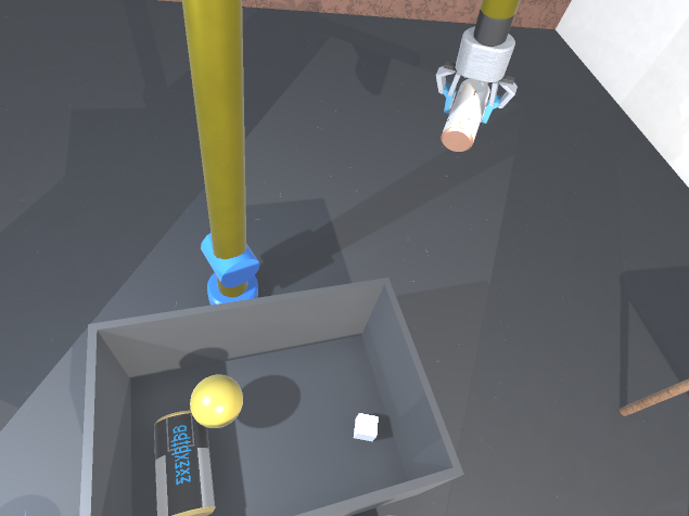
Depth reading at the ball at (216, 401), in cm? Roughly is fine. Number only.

54

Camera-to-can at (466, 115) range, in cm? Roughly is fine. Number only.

71

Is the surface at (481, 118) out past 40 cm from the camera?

Yes.

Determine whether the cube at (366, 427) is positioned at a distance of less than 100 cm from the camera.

Yes.

